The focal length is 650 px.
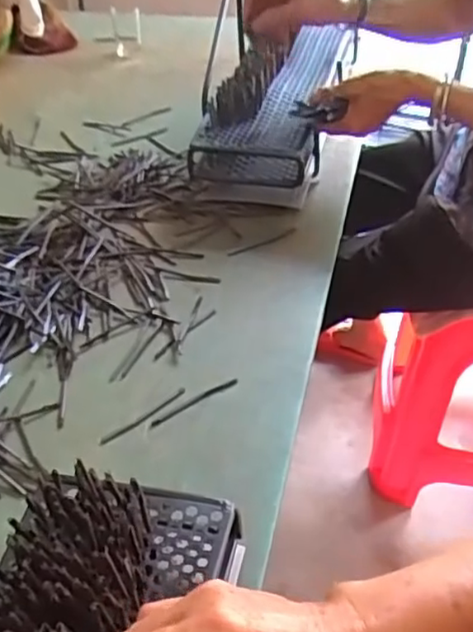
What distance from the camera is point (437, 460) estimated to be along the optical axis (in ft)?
3.760

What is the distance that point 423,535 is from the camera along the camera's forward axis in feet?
3.906

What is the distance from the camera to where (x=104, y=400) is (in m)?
0.632

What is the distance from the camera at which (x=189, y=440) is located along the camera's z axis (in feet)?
1.933

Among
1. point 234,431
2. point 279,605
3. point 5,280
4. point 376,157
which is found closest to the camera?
point 279,605

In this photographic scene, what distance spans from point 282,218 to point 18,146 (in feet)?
1.521

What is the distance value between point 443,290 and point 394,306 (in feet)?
0.238

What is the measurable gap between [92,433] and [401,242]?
0.566 meters

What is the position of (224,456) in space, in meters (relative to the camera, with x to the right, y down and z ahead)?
(-0.011, 0.128, 0.571)

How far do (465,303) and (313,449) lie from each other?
52.0 cm

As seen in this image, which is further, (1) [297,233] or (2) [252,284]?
(1) [297,233]

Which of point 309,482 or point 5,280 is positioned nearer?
point 5,280

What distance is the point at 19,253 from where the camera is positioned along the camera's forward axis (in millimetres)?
826

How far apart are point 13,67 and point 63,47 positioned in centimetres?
14.2

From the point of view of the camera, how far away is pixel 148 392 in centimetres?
63.8

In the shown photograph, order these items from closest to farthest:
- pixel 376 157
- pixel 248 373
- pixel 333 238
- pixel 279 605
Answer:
pixel 279 605, pixel 248 373, pixel 333 238, pixel 376 157

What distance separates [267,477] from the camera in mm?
548

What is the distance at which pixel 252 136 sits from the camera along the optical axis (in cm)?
88.9

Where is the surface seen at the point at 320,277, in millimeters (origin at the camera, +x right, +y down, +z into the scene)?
(100, -41, 787)

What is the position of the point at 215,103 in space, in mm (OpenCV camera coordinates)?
(-27, -277, 936)

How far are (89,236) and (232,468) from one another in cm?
41.5

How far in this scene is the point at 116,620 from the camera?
14.53 inches

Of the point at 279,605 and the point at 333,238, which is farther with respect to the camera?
the point at 333,238
